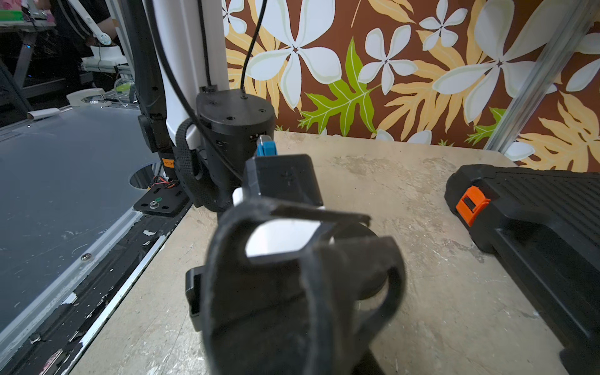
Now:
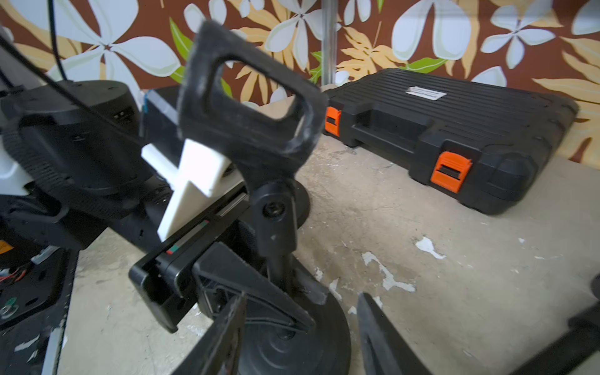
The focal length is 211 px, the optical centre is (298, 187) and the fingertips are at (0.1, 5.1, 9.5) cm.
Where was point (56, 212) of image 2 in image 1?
[196, 174]
